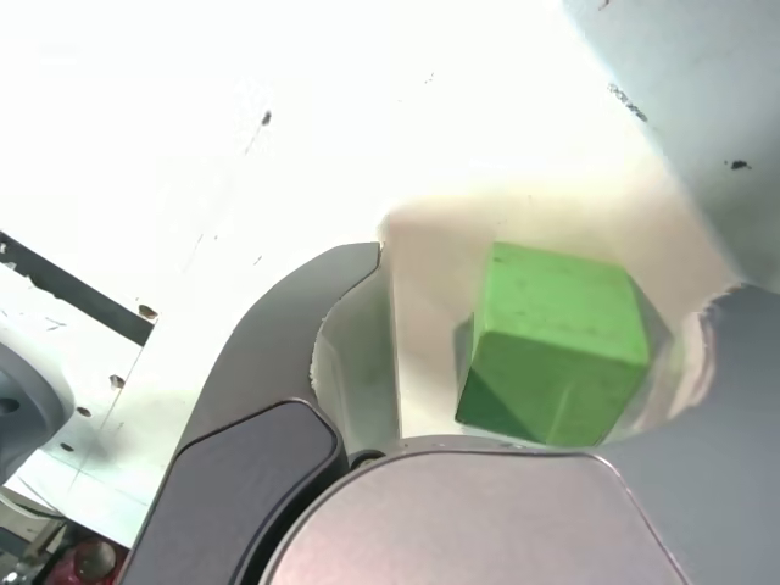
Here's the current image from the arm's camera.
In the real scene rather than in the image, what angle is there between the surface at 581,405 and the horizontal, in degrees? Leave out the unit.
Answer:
6
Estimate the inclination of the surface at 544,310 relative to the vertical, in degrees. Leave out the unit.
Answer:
3
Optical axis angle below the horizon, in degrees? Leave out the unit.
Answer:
50
